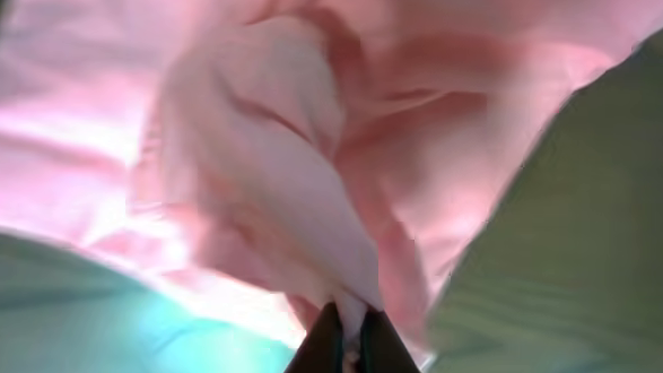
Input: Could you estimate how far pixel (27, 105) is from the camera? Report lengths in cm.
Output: Around 15.4 centimetres.
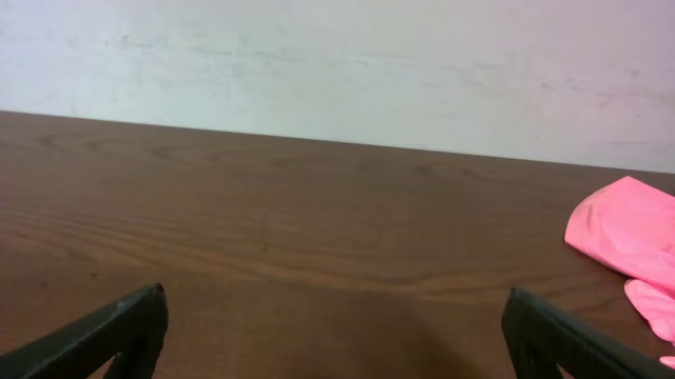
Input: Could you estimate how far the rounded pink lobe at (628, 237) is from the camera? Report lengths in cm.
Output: Around 40.3 centimetres.
